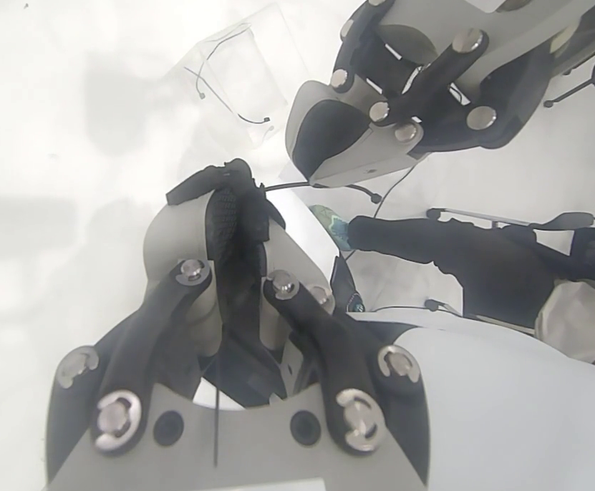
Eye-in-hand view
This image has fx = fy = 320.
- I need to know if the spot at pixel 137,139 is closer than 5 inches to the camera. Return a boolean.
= False
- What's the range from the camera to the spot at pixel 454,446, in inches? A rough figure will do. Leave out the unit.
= 12
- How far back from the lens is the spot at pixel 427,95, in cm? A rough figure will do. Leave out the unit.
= 11
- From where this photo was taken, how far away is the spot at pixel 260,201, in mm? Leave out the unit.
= 119
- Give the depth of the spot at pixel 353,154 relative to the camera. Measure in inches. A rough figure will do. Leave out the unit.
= 6
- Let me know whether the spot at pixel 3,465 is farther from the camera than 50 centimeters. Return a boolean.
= False
